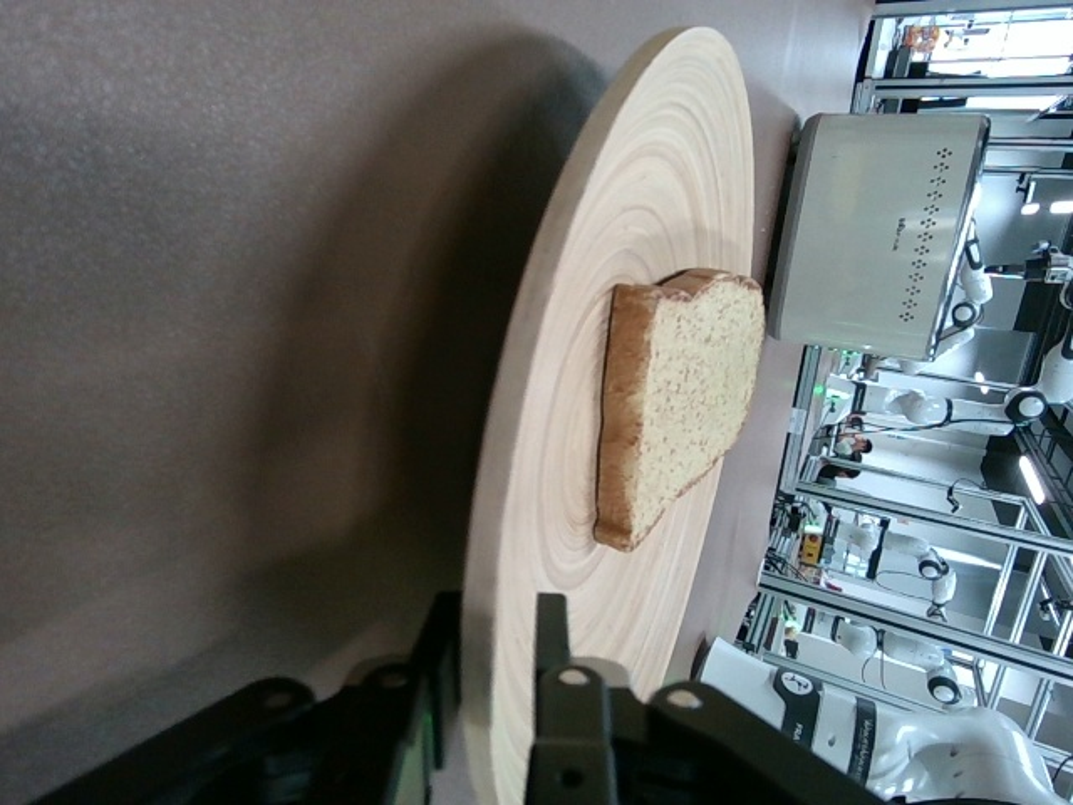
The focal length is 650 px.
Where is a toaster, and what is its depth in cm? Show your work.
Location: (881, 235)
Edges: (852, 349), (895, 114)
Apparent size = √((895 − 852)² + (349 − 114)²) = 239 px
Real size ≈ 23.8 cm
Distance from the camera = focal length × real size / apparent size = 650 × 23.8 / 239 = 64.7 cm
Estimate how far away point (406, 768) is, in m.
0.094
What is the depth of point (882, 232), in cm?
65.5
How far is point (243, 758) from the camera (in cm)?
9.9
